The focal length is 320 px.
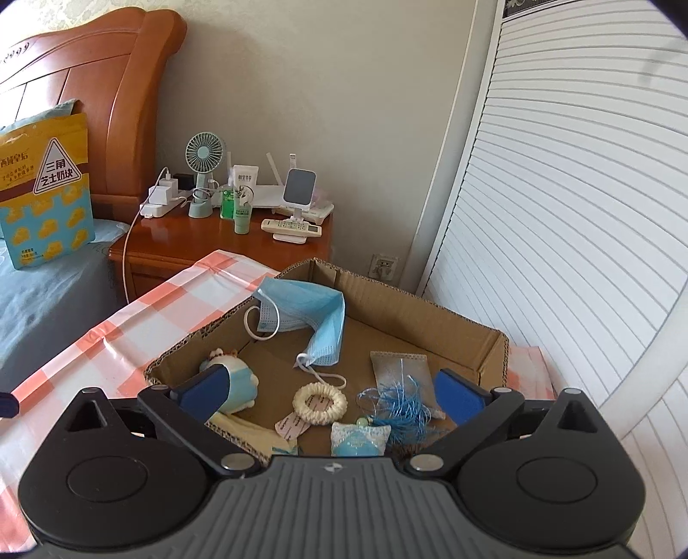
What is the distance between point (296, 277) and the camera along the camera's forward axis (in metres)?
0.376

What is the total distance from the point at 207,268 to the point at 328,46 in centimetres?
70.0

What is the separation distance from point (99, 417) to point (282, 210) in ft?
2.597

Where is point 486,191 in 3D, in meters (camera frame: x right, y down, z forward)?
(0.370, -0.250, 0.681)

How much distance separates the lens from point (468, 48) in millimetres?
642

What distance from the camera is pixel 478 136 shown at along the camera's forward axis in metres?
0.728

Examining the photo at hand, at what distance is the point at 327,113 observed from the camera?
0.796 metres

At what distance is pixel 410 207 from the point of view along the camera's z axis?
3.104 ft

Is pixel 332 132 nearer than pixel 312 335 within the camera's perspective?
No

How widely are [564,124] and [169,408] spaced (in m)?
0.630

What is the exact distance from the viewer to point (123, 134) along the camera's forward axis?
613 mm

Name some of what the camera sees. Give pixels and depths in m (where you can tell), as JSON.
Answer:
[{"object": "cardboard box", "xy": [490, 344], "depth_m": 0.339}, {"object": "soft pleated cloth mask", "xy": [308, 312], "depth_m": 0.344}, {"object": "fuzzy cream fabric ring", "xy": [319, 402]}, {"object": "nightstand", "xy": [181, 245], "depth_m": 0.623}]

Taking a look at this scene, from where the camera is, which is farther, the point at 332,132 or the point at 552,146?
the point at 332,132

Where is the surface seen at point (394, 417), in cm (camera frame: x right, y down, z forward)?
(5.6, 11.0, 27.1)

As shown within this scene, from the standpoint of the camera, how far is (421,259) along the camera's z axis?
102.2cm

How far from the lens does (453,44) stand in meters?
0.651

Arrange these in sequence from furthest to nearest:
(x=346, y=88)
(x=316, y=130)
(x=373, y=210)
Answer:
(x=373, y=210) → (x=316, y=130) → (x=346, y=88)

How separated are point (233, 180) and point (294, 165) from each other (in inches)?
6.92
